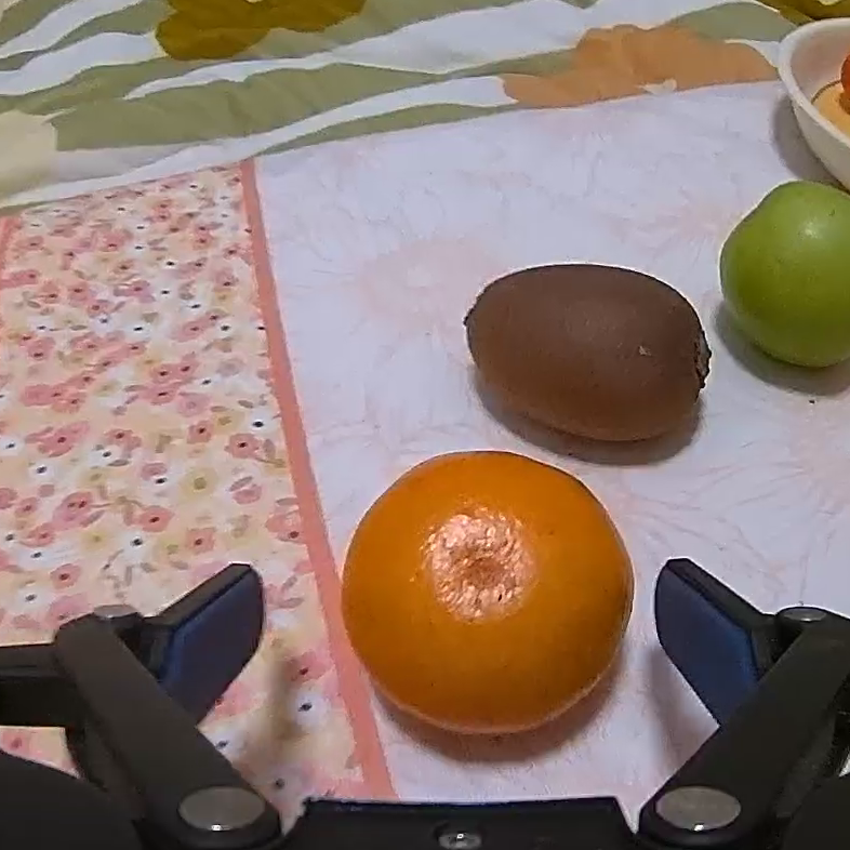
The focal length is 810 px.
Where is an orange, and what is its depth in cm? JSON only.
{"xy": [489, 572], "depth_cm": 14.4}
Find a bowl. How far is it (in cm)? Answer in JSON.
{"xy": [813, 55], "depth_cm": 33.0}
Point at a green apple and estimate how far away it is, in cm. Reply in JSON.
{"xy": [808, 265], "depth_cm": 20.4}
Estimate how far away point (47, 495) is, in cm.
20.9
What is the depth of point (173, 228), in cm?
29.3
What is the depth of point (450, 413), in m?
0.226
